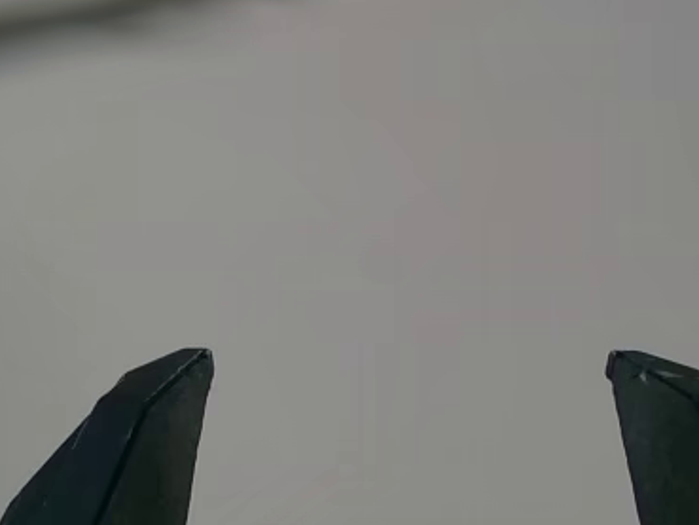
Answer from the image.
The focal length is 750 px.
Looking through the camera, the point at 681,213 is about 30 cm away.
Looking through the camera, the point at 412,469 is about 19 cm away.
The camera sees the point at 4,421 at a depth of 19 cm.
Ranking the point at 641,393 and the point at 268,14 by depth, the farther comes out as the point at 268,14.
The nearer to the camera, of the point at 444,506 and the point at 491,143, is the point at 444,506.
